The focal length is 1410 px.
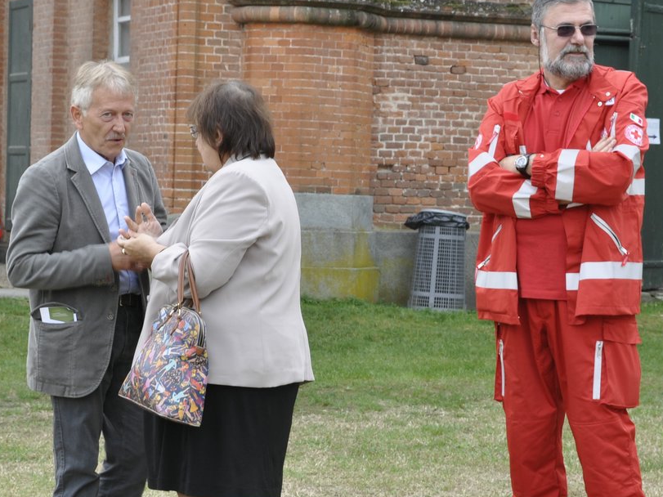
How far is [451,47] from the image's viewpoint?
48.5 feet

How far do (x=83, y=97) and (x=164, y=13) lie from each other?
10.0 metres

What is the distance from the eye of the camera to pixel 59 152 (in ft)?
16.3

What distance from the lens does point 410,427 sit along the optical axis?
28.4ft

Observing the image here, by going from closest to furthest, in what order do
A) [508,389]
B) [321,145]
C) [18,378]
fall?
[508,389] < [18,378] < [321,145]

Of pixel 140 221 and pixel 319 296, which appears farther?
pixel 319 296

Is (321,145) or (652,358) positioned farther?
(321,145)

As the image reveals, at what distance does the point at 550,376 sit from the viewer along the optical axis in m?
5.21

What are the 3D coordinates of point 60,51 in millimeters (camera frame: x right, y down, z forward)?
(-3372, -2459, 17564)

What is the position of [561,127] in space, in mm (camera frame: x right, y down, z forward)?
(845, -446, 5194)

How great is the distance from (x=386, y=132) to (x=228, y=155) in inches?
407

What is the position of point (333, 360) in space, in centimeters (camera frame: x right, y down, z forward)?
(1, 91, 1139)

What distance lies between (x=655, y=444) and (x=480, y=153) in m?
3.60

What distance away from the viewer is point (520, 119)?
17.3 ft

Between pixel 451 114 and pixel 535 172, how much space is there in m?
9.94

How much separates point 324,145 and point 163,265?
32.5 ft

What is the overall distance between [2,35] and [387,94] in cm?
743

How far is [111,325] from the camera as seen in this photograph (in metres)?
4.80

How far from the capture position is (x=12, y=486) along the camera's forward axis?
681cm

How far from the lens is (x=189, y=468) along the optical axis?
4330mm

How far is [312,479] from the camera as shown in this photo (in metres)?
7.19

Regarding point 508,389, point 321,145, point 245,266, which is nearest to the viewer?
point 245,266
